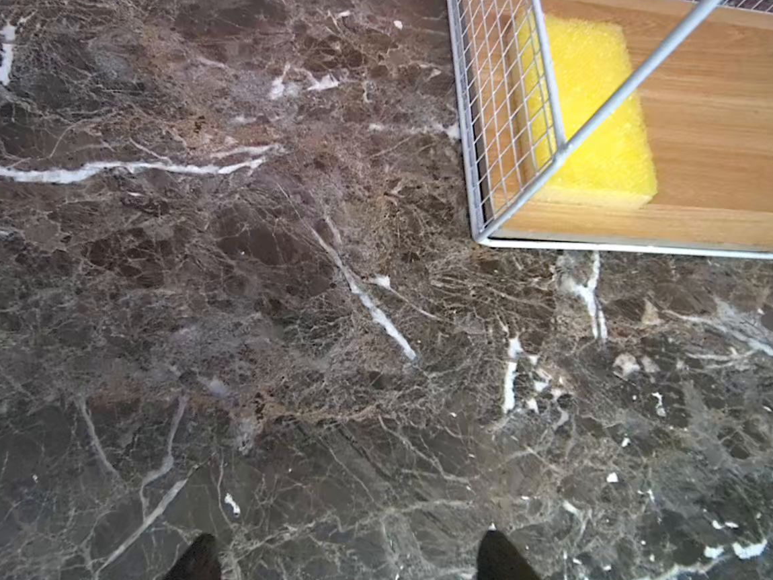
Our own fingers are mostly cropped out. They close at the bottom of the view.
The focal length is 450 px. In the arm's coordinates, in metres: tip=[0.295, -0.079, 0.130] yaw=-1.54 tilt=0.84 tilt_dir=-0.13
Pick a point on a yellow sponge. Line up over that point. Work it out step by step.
Yellow sponge: at (607, 175)
Going straight down, the gripper lands at: (295, 517)
Offset right in the image: about 0.164 m
Offset up in the image: about 0.162 m
Image right, in the arm's axes = (cos(yaw), sin(yaw)) = (cos(-1.54), sin(-1.54)) = (0.031, -1.000)
Image up, in the arm's axes = (-sin(yaw), cos(yaw)) = (1.000, 0.031)
Move = offset right * image right + offset up * image up = 0.164 * (0.031, -1.000) + 0.162 * (1.000, 0.031) = (0.167, -0.159) m
New position = tip + move = (0.295, -0.079) + (0.167, -0.159) = (0.462, -0.238) m
Length of the move = sqrt(0.167^2 + (-0.159)^2) = 0.231 m
Lined up before the move (within 0.02 m)? 0.231 >= 0.02, so no
